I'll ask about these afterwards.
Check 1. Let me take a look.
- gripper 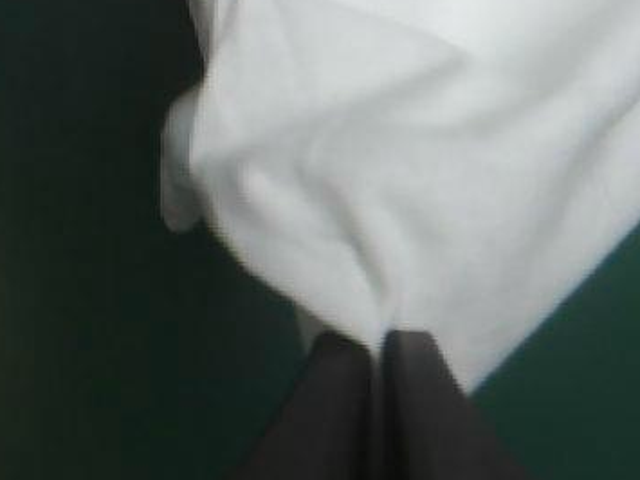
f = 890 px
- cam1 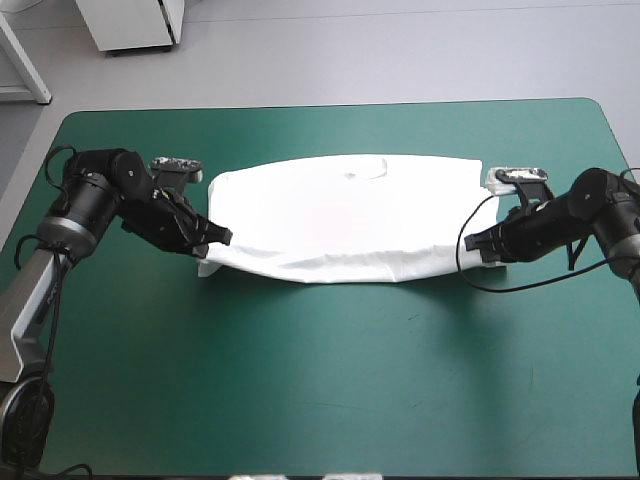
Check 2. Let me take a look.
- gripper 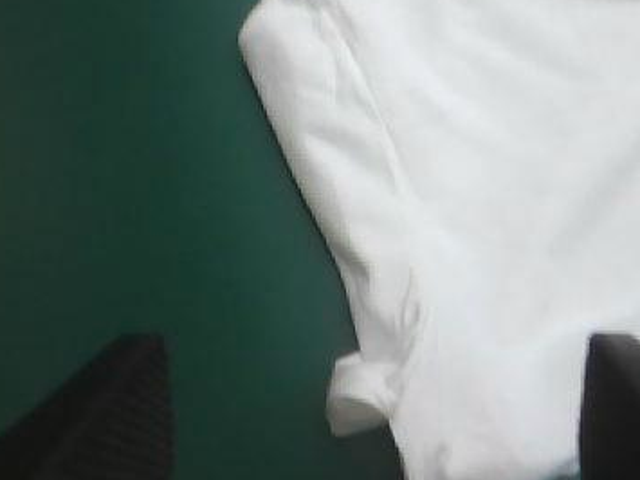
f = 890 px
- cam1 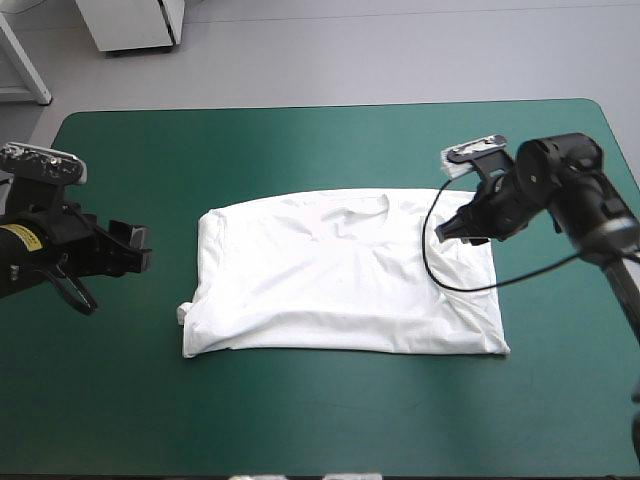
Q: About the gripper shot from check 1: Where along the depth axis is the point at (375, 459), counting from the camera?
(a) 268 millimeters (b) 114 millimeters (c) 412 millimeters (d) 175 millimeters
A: (b) 114 millimeters
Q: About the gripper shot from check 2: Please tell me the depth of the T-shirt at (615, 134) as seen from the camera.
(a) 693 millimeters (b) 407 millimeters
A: (b) 407 millimeters
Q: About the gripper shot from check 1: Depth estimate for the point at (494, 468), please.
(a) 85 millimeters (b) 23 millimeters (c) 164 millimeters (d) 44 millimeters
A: (a) 85 millimeters
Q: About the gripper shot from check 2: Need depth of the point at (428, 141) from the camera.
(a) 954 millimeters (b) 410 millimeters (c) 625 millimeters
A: (b) 410 millimeters
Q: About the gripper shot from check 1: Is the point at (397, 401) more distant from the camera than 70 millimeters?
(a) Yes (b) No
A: (a) Yes
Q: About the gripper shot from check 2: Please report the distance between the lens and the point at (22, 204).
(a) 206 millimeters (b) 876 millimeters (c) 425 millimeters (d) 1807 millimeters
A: (c) 425 millimeters
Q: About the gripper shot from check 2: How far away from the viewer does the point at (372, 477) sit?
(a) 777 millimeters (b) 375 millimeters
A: (b) 375 millimeters
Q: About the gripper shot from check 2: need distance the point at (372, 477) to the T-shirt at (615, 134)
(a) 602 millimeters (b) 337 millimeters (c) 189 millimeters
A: (c) 189 millimeters
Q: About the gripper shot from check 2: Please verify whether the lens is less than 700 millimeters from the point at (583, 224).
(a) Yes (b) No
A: (a) Yes
